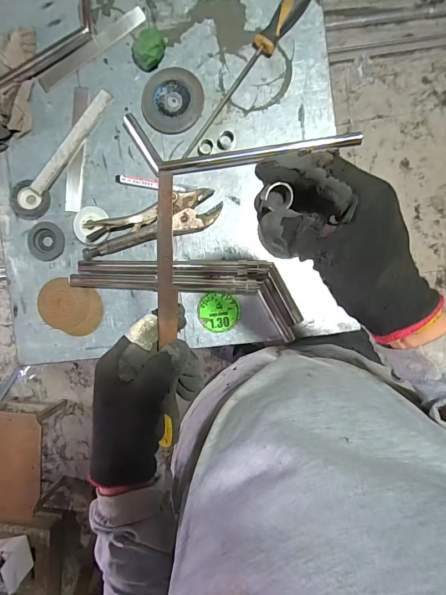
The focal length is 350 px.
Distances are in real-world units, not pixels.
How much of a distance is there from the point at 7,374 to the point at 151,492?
144.6 cm

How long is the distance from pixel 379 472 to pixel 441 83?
1.714 metres

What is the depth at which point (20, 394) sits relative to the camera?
144.1 cm

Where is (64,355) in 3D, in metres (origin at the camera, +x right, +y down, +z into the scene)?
(-0.265, 0.098, 0.554)

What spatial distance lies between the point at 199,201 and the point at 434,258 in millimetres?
1248

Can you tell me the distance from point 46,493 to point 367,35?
221.4cm

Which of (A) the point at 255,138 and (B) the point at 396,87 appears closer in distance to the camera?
(A) the point at 255,138

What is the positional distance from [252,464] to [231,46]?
1.933 ft

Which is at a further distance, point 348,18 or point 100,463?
point 348,18

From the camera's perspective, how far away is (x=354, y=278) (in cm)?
27.2

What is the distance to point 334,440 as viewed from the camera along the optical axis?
10.94 inches

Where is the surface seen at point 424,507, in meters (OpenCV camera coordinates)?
(0.109, 0.116, 0.195)

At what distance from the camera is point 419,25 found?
4.754 feet

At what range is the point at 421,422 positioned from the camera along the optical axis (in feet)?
1.054

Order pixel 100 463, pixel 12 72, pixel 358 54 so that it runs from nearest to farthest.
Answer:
pixel 100 463 < pixel 12 72 < pixel 358 54

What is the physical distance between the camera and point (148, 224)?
0.542 m

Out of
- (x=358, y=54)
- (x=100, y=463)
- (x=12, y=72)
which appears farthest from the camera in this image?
(x=358, y=54)

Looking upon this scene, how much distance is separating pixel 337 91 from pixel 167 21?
1100 mm

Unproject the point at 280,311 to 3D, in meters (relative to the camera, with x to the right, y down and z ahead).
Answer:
(0.084, 0.023, 0.535)

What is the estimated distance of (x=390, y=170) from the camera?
1429 millimetres

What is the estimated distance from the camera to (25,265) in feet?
1.823

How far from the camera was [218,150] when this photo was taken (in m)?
0.552
